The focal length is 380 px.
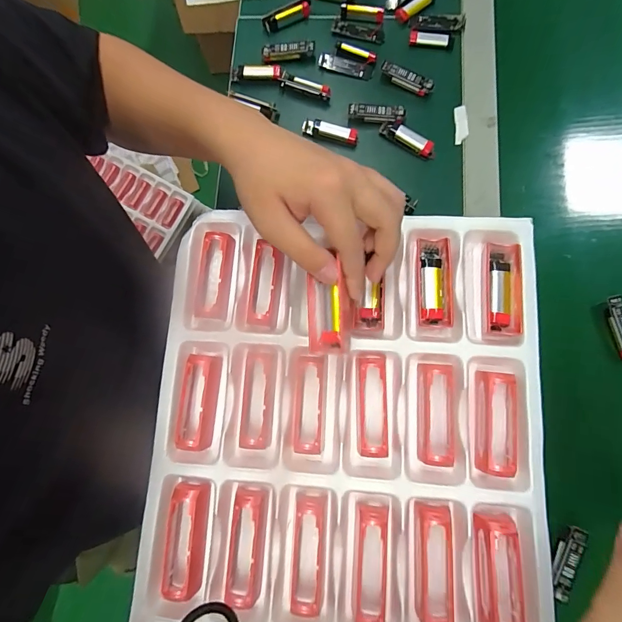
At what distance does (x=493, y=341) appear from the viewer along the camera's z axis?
32.6 centimetres

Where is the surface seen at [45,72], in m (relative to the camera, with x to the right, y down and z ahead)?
(-0.188, -0.169, 0.255)

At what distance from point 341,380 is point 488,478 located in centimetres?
14.0

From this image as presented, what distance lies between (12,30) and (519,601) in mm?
535

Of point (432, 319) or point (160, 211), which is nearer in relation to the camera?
point (432, 319)

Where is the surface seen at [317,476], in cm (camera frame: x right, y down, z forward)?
(0.5, 13.3, 31.8)

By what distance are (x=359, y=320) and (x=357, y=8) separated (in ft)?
1.406

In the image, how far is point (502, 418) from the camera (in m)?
0.323

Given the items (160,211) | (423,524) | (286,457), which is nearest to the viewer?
(423,524)

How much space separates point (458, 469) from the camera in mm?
313

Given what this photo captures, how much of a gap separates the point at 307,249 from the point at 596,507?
21.37 inches

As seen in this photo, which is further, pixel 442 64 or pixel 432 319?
pixel 442 64

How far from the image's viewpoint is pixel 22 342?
0.219m

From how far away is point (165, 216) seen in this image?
102.5 centimetres

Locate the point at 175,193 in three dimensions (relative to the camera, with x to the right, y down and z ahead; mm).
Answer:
(-374, -327, 1019)

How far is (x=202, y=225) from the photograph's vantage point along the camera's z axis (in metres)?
0.346

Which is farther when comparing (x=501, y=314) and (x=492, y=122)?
(x=492, y=122)

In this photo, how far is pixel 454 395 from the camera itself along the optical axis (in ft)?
1.051

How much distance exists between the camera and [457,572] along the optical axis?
30.0 centimetres

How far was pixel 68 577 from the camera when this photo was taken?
50.0cm

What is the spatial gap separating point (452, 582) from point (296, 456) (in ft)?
0.482

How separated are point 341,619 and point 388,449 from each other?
130mm

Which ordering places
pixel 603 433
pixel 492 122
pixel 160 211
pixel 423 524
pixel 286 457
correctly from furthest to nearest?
pixel 160 211
pixel 603 433
pixel 492 122
pixel 286 457
pixel 423 524
